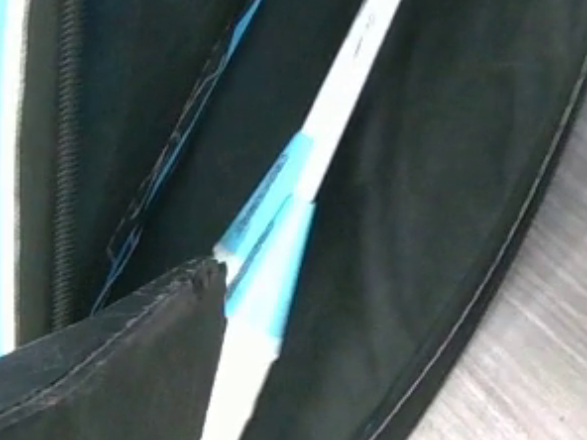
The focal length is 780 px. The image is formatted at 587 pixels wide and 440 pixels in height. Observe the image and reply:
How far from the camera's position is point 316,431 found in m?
0.327

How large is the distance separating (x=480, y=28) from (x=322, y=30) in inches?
2.59

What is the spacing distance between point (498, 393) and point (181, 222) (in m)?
0.149

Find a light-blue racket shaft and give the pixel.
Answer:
[355, 70]

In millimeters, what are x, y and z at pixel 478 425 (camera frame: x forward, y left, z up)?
(301, -73, -81)

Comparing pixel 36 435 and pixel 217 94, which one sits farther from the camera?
pixel 217 94

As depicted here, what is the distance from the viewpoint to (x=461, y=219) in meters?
0.309

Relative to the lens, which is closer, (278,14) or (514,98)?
(514,98)

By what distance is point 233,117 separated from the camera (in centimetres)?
33.4

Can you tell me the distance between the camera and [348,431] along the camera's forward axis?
1.056ft

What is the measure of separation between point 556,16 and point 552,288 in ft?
0.357

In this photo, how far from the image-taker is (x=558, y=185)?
0.966ft

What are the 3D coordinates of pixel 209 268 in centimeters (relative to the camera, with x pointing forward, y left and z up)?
(14.6, 1.5, -0.9)

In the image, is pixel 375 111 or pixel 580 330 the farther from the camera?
pixel 375 111

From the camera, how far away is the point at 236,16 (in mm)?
322

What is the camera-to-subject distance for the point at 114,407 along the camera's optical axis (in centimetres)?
10.3

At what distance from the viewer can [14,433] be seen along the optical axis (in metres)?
0.080

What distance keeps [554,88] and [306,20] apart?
10.6 cm
